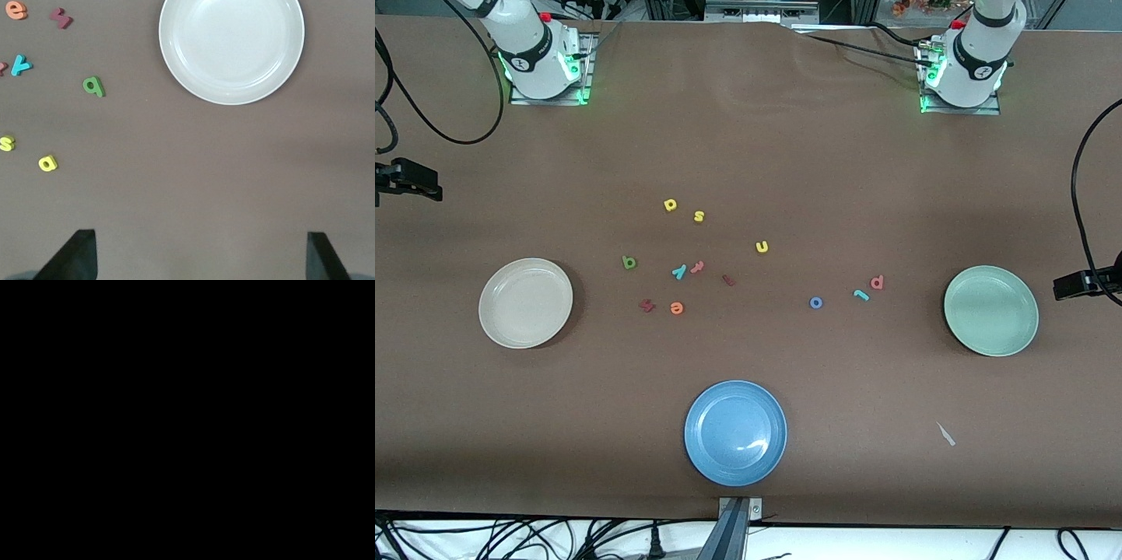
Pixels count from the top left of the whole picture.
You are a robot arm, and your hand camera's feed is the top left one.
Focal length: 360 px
The lateral and vertical move bringing the gripper in line with the plate at (231,30) is one inch right and five inches up.
Along the tool axis, the plate at (231,30) sits beyond the tool tip by fourteen inches.
